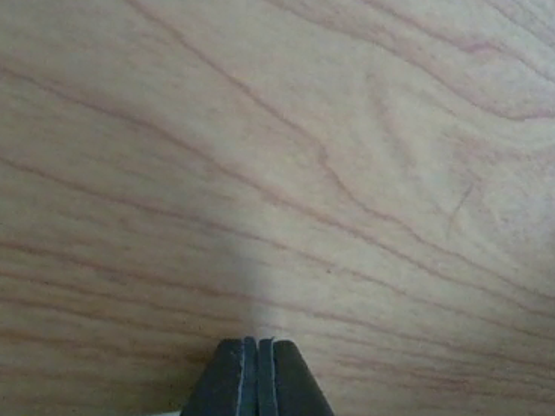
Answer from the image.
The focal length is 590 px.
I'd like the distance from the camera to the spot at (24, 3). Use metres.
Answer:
The camera is 0.069 metres from the spot at (24, 3).
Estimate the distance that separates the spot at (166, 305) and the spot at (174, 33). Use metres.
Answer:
Roughly 0.041 metres in a straight line.
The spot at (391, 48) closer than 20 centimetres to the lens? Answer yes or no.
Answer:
yes
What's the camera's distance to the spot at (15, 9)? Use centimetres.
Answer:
Close to 6.8 centimetres.
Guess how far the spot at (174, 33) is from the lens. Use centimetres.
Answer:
Approximately 8.0 centimetres.
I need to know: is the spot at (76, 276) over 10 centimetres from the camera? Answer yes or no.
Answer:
no
